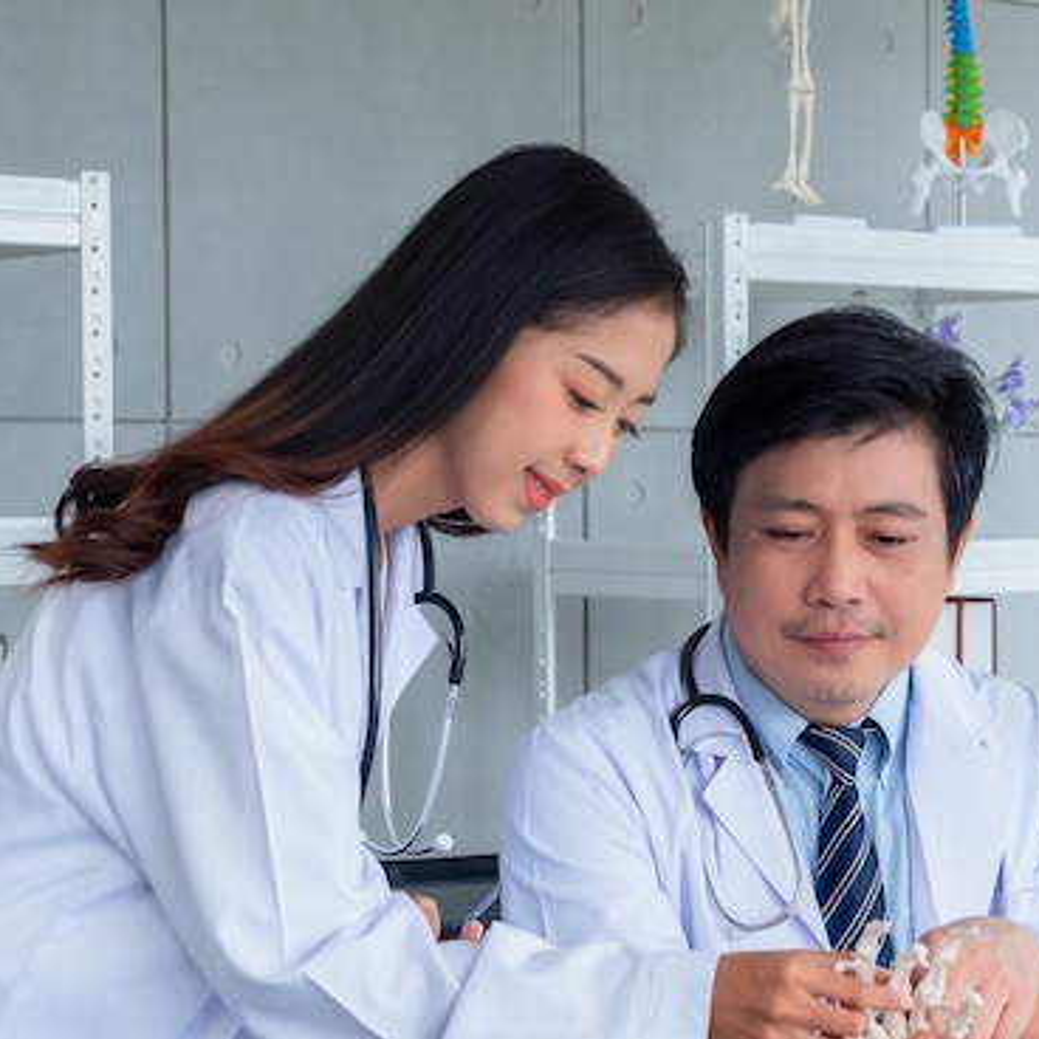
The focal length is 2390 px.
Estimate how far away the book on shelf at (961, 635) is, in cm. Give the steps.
Opposite edges: (986, 597), (986, 674)
Actual size: about 10.2 cm
Size in pixels = 674 - 597 = 77 px
Depth = focal length * actual size / size in pixels = 2390 * 10.2 / 77 = 316.6 cm
